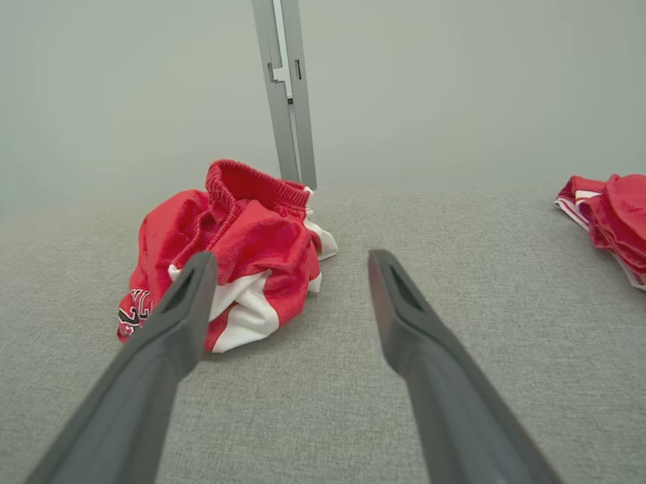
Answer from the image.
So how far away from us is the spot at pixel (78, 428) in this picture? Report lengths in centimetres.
Approximately 5.5 cm.

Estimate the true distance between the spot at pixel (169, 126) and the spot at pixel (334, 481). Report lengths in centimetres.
My estimate is 79.1 cm.

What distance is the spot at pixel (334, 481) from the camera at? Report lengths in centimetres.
Around 19.7 cm.

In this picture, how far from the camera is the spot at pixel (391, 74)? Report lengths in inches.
Its depth is about 27.7 in.

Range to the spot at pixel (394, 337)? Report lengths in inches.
Its depth is about 3.5 in.

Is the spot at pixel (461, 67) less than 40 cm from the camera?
No

